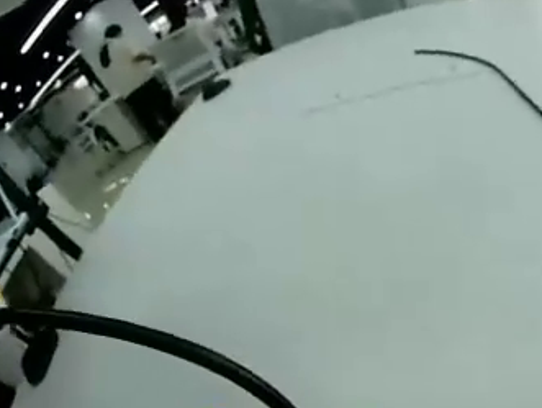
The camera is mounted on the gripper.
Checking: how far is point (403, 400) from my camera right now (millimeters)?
184 millimeters
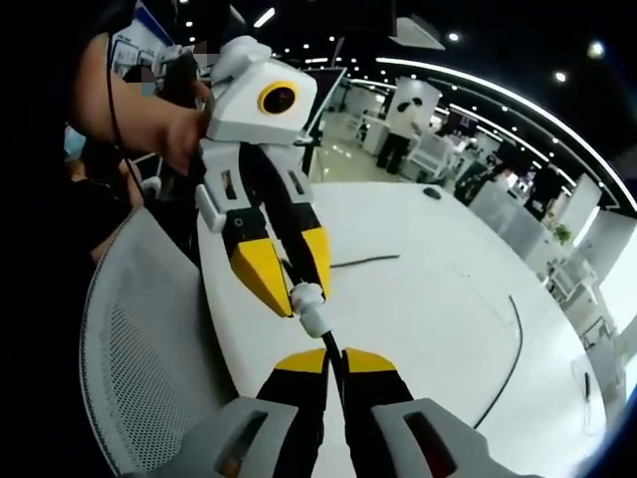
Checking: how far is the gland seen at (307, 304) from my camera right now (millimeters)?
115 millimeters
